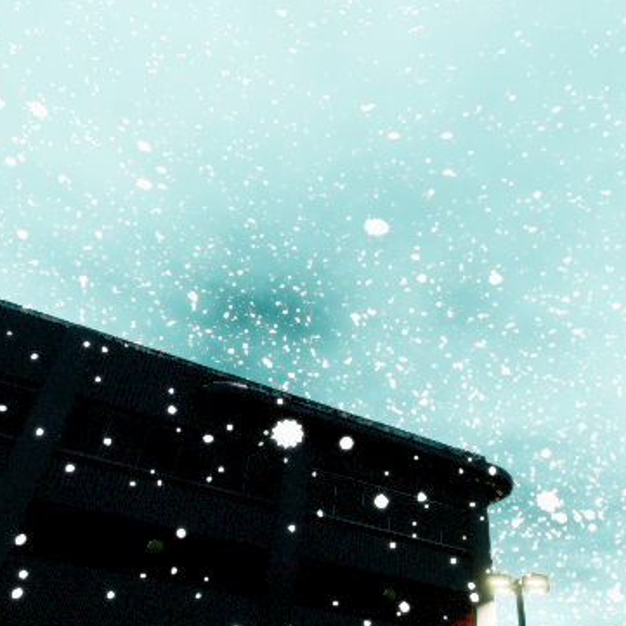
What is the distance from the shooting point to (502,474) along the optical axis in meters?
21.7

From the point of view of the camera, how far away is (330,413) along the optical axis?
65.1 feet

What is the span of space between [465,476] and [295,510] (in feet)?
23.4

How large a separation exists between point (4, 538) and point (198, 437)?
596 cm

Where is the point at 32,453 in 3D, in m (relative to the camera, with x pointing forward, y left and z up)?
(16.18, 7.87, -4.04)

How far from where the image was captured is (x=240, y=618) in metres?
16.2

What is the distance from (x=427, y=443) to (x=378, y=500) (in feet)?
60.2

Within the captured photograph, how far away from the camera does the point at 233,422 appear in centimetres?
1952

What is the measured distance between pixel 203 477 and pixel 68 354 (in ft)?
19.1

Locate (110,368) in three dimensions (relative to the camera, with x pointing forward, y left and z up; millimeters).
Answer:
(18731, 6586, -1903)

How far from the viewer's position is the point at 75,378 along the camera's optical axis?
703 inches

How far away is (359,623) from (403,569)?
99.5 inches

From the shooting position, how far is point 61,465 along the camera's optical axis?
54.2 feet

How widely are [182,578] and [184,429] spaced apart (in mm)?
4595

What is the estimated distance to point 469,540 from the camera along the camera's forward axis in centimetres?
2084

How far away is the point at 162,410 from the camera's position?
1868 centimetres

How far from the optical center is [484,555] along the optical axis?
2062 centimetres

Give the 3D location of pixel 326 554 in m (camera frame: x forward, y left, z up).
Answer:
(18.32, -0.52, -8.14)
